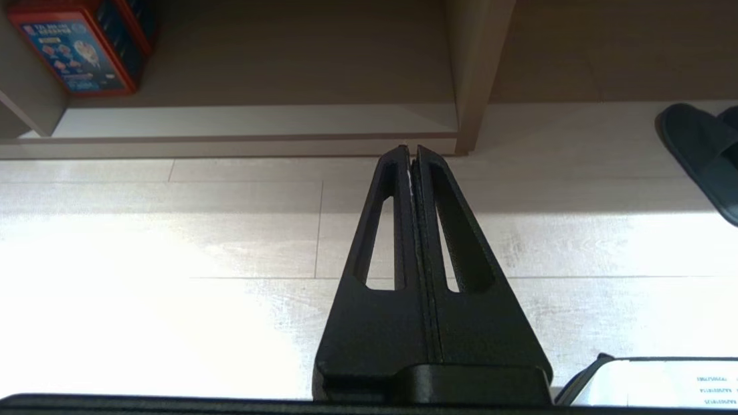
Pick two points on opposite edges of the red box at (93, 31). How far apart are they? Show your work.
Real size ~ 16.7 cm
Endpoints: (48, 67), (119, 11)
Size in pixels = sqrt((119 - 48)**2 + (67 - 11)**2) = 90 px
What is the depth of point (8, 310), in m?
0.72
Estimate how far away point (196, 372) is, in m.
0.67
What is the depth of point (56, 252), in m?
0.78
